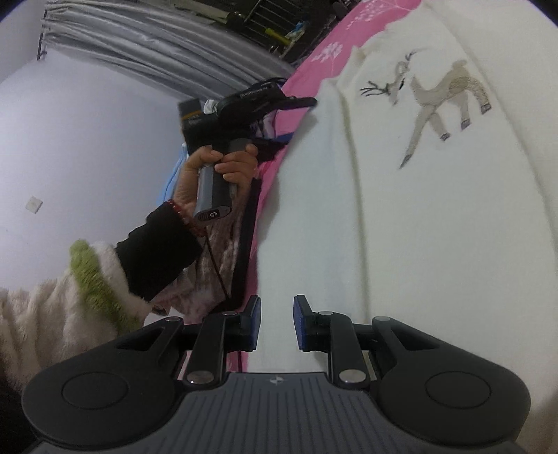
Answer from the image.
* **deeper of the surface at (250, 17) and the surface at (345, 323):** The surface at (250, 17).
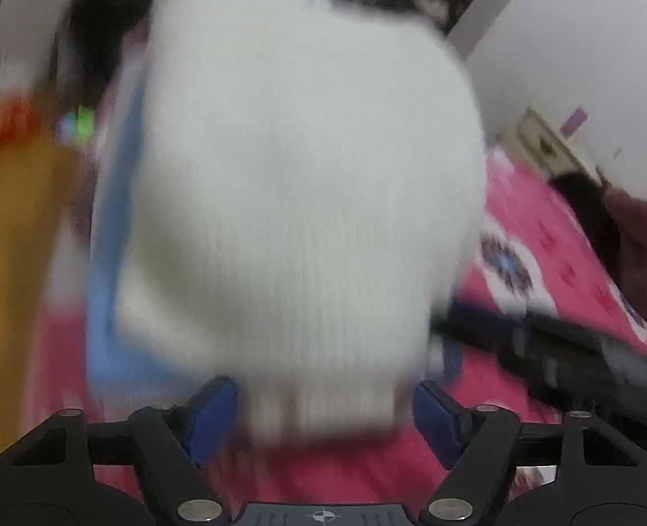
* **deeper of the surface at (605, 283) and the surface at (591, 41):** The surface at (591, 41).
